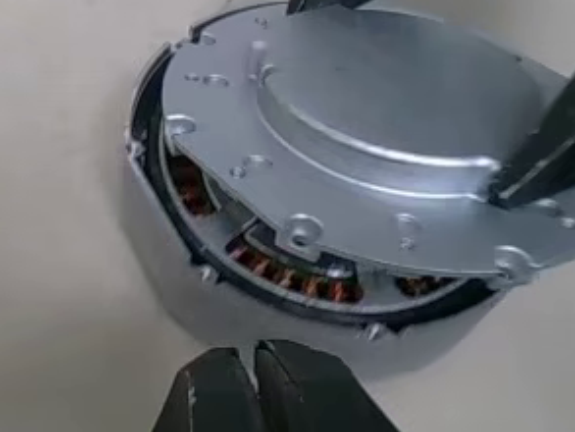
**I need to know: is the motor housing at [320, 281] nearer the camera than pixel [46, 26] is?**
yes

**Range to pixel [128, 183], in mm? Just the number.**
174

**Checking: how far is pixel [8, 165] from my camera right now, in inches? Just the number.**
6.7

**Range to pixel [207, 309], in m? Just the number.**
0.158

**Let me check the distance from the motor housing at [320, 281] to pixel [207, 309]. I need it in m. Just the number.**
0.024

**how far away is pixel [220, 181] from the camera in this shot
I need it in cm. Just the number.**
13.9

